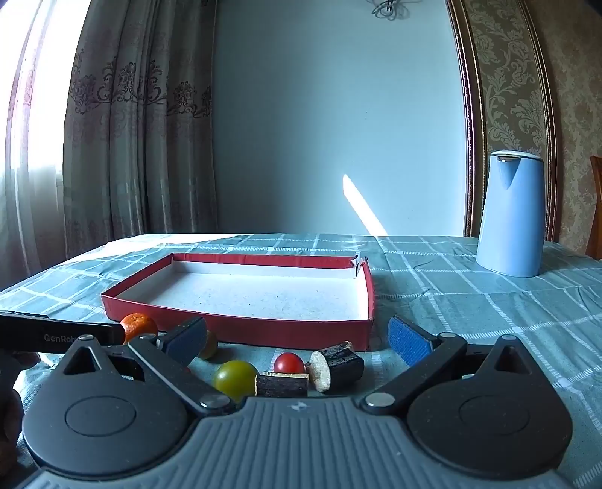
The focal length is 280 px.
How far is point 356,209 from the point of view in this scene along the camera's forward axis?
1.159m

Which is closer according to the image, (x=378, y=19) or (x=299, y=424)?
(x=299, y=424)

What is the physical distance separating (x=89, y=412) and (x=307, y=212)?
1.233 metres

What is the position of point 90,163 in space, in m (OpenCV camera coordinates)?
(-0.765, -0.321, 0.795)

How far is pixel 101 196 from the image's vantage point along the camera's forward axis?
840 millimetres

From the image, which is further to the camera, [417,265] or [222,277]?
[417,265]

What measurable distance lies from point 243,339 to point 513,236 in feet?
1.508

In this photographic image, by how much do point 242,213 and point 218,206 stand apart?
148 millimetres

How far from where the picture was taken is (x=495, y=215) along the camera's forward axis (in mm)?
420

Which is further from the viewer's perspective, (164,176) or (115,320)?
(164,176)

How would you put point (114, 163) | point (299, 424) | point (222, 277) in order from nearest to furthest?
1. point (299, 424)
2. point (222, 277)
3. point (114, 163)

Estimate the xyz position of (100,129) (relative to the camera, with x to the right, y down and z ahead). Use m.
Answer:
(-0.726, -0.446, 0.775)

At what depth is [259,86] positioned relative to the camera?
1.191 m

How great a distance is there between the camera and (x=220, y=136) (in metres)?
1.324

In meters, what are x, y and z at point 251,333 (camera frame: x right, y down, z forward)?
(-0.043, 0.076, 0.248)

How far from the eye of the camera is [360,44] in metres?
0.971

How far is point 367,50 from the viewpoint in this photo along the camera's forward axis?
3.172 feet

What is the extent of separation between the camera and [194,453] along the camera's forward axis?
39 millimetres

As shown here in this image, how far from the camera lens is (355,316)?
1.012 ft

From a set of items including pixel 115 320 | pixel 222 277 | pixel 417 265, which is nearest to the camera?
pixel 115 320

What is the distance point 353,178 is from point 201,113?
850 millimetres

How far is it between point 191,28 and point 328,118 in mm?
884

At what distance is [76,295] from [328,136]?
1.083 meters
